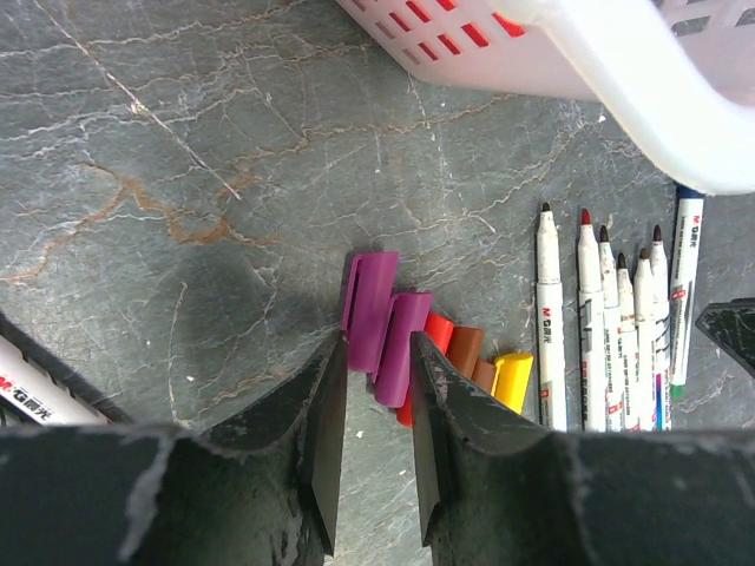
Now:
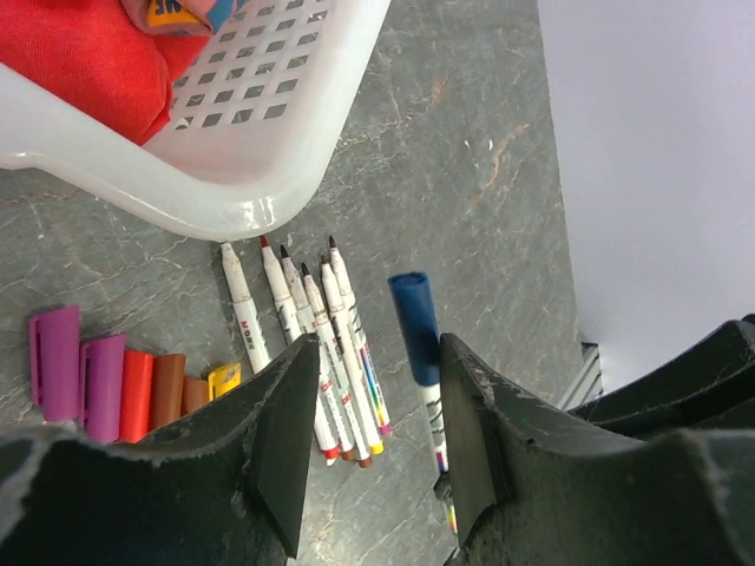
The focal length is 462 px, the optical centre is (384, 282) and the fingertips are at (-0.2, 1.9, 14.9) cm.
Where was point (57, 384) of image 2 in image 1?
[362, 332]
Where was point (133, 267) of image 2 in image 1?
[450, 221]
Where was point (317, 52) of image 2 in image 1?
out of view
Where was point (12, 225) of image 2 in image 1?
[356, 155]
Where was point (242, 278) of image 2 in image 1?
[556, 257]
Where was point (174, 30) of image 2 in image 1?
out of view
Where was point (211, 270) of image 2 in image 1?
[523, 241]
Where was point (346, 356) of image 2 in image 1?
[641, 379]
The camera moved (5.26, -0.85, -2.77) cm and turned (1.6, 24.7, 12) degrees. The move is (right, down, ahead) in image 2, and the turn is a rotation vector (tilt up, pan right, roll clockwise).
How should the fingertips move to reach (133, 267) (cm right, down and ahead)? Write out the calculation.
Same point in image 1: (450, 221)
Lens distortion: small
With the camera's turn undone = (450, 221) rotated by (-1.6, -24.7, -12) degrees = (235, 241)
Disparity in x = 235 - 133 = 102 px
Pixels from centre = 235 - 384 = -149 px
Depth = (focal length · move right - pixels from centre · move ahead) / disparity = (462 · 5.26 - (-149) · (-2.77)) / 102 = (2430.12 - 412.73) / 102 = 2017.39 / 102 = 19.8 cm
Right of the camera ≈ -10.9 cm
Down from the camera ≈ -0.7 cm
Offset = (right, down, depth) - fingertips = (-10.9, -0.7, 19.8) - (-0.2, 1.9, 14.9) = (-10.7, -2.6, 4.9) cm
Is that point where the fingertips would close? no
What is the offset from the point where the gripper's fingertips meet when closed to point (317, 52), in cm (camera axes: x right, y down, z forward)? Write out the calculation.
Same point in image 1: out of view, so can't triangulate
Estimated depth ≈ 14.7 cm
Right of the camera = (x - centre x) · depth / focal length = (317 - 384) · 14.7 / 462 = -2.1 cm
Down from the camera = (y - centre y) · depth / focal length = (52 - 282) · 14.7 / 462 = -7.3 cm
Offset = (right, down, depth) - fingertips = (-2.1, -7.3, 14.7) - (-0.2, 1.9, 14.9) = (-1.9, -9.2, -0.2) cm
Is that point where the fingertips would close? no
